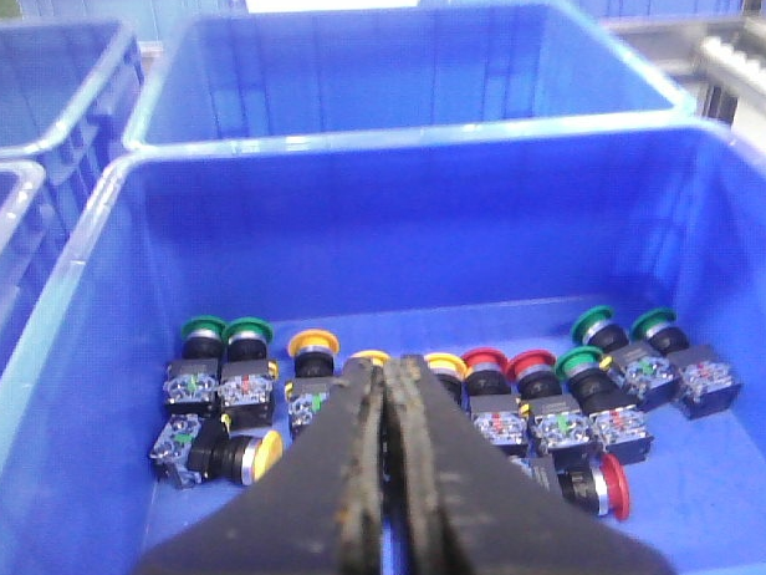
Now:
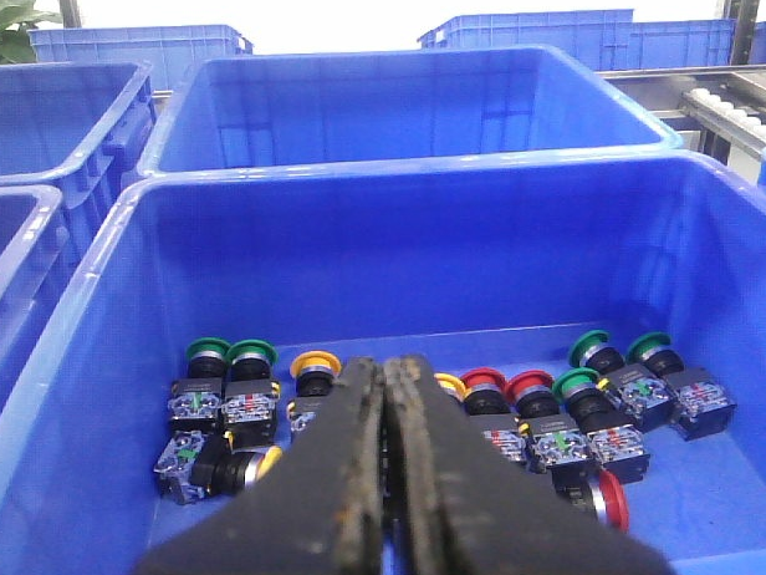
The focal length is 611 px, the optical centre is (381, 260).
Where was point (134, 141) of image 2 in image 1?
[121, 106]
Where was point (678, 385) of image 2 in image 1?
[683, 363]
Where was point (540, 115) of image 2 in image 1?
[545, 74]
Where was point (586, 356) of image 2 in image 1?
[589, 333]
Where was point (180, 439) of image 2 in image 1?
[176, 423]
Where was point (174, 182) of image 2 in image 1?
[162, 158]
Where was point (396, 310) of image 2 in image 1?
[395, 285]
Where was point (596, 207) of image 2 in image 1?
[603, 179]
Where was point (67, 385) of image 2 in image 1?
[54, 382]
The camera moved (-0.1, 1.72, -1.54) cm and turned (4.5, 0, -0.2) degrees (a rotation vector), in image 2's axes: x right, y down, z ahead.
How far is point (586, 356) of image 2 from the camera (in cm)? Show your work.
Match in image 1: (589, 333)
Lens distortion: small
Corrected for the turn = (589, 333) rotated by (-4.5, 0, 0.2) degrees = (591, 383)
Shift in y = 383 - 356 = 27 px
Pixels from centre = 383 - 260 = 123 px
Depth = (focal length * move down - pixels from centre * move ahead) / shift = (611 * 1.72 - 123 * (-1.54)) / 27 = (1050.92 - (-189.42)) / 27 = 1240.34 / 27 = 45.9 cm
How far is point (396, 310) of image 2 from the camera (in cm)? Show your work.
Match in image 1: (395, 285)
Lens distortion: small
Corrected for the turn = (395, 285) rotated by (-4.5, 0, 0.2) degrees = (395, 333)
Shift in y = 333 - 310 = 23 px
Pixels from centre = 333 - 260 = 73 px
Depth = (focal length * move down - pixels from centre * move ahead) / shift = (611 * 1.72 - 73 * (-1.54)) / 23 = (1050.92 - (-112.42)) / 23 = 1163.34 / 23 = 50.6 cm
